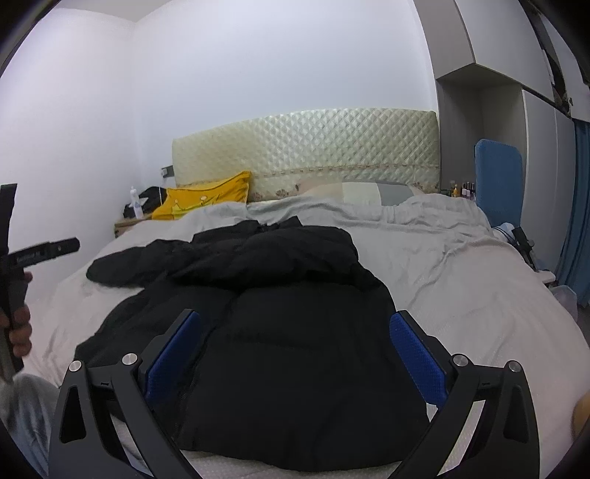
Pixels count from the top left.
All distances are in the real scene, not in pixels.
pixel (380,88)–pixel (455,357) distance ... 58.5 inches
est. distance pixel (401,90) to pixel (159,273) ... 60.9 inches
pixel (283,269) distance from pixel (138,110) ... 76.3 inches
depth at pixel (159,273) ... 21.2 inches
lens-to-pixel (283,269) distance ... 17.1 inches
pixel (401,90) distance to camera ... 40.4 inches
